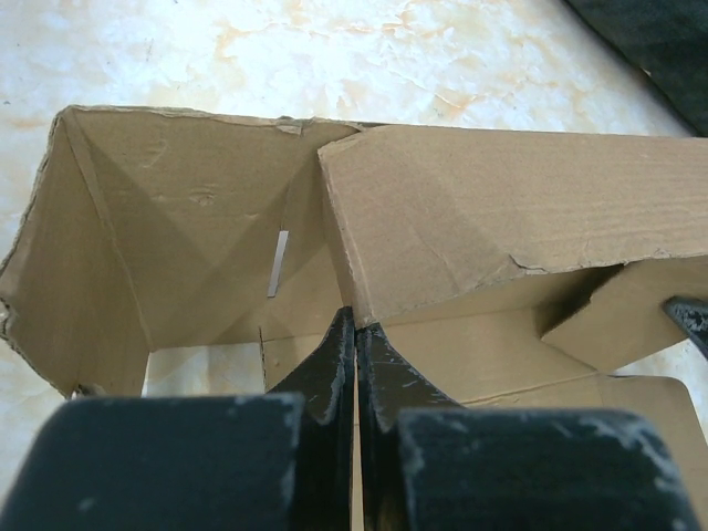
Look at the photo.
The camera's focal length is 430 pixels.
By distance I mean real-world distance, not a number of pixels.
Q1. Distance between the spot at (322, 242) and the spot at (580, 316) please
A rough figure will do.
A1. It's about 20 centimeters.

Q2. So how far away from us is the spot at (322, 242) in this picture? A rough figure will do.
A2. Somewhere near 20 centimeters.

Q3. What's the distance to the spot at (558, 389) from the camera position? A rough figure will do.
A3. I'd say 32 centimeters.

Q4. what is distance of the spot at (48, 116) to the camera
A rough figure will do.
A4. I'd say 28 centimeters.

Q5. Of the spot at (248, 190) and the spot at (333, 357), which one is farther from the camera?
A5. I think the spot at (248, 190).

